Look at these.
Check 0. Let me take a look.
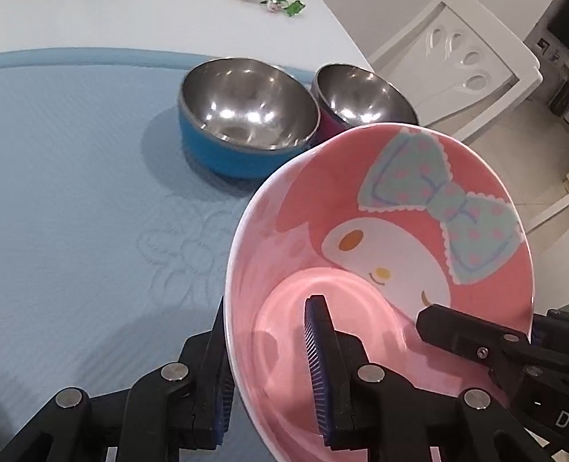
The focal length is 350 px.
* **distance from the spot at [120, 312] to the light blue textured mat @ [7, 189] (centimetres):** 14.7
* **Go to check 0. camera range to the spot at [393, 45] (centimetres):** 78.1
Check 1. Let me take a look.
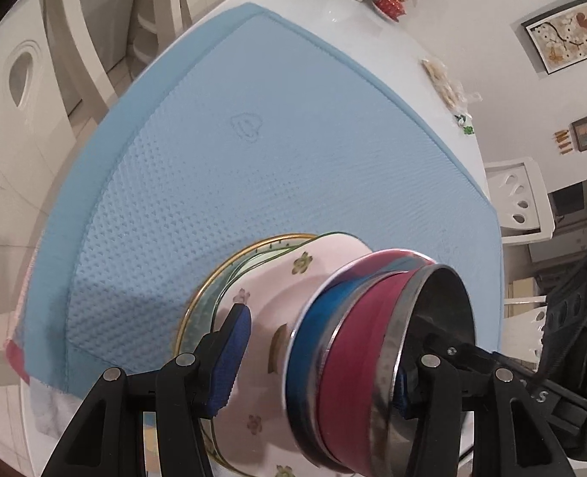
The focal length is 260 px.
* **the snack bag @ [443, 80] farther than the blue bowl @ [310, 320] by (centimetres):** 45.1
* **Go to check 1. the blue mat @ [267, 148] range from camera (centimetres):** 22.4
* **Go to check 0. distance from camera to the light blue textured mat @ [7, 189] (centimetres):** 22.1
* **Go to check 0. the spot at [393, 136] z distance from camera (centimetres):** 12.0
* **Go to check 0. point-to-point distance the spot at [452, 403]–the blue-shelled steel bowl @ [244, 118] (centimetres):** 28.9
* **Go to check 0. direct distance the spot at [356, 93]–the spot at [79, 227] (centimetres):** 30.3
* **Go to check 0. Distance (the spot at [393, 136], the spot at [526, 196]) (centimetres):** 247.9
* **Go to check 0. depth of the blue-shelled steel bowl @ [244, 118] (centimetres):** 30.8
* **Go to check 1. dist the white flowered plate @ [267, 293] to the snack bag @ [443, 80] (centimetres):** 77.3
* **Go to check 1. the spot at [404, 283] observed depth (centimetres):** 9.6
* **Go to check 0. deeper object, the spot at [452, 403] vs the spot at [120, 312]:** spot at [120, 312]
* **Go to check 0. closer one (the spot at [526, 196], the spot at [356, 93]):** spot at [356, 93]
